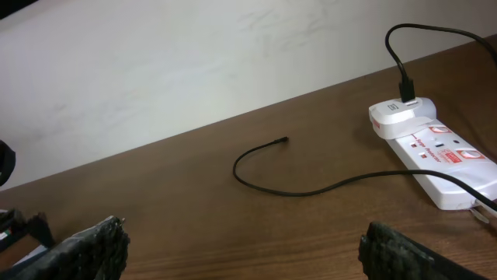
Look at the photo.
TCP to the black plug seen at [407, 88] along tool axis (meters) = 0.243
left/right shift for the black plug seen at [407, 88] (meters) = 0.201 to the right
